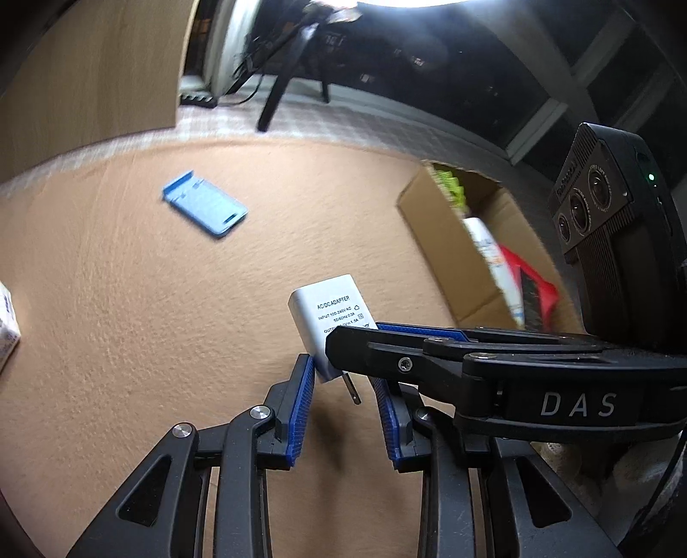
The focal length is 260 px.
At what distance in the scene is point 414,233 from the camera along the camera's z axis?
0.258 metres

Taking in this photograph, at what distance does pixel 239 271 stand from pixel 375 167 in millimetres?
226

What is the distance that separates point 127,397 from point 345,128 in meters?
0.408

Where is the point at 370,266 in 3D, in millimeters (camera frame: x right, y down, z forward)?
(23, -21, 224)

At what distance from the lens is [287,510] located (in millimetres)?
114

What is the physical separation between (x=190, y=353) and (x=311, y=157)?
0.237 m

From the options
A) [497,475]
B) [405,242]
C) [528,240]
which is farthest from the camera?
[528,240]

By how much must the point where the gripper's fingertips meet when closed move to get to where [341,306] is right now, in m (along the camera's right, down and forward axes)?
(-0.001, -0.028, 0.000)

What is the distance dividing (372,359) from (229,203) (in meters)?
0.176

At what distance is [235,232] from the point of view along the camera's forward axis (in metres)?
0.190

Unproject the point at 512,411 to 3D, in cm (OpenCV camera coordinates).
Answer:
(3.9, 2.8, 4.7)

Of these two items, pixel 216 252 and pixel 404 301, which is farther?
pixel 404 301

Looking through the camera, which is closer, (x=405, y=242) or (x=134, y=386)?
(x=134, y=386)

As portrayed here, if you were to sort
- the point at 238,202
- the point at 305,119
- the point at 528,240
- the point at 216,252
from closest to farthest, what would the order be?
1. the point at 216,252
2. the point at 238,202
3. the point at 528,240
4. the point at 305,119

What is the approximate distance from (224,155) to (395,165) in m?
0.224

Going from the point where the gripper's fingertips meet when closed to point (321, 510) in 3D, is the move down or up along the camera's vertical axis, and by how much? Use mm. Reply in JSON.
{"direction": "down", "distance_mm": 99}

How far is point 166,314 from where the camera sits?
14.2 cm

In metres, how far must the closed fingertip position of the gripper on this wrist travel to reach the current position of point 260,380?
0.057

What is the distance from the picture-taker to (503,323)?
181mm

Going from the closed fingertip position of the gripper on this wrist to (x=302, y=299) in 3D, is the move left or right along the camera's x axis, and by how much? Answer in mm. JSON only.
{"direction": "left", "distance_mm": 20}

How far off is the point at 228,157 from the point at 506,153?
89.6 cm

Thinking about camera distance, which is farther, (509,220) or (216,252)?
(509,220)

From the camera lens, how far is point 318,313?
0.411ft

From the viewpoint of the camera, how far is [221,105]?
27.1 cm

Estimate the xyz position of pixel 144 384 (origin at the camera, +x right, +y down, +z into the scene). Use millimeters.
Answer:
(-119, 56, 117)

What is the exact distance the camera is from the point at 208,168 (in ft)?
0.684

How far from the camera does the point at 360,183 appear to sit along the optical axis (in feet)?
0.909
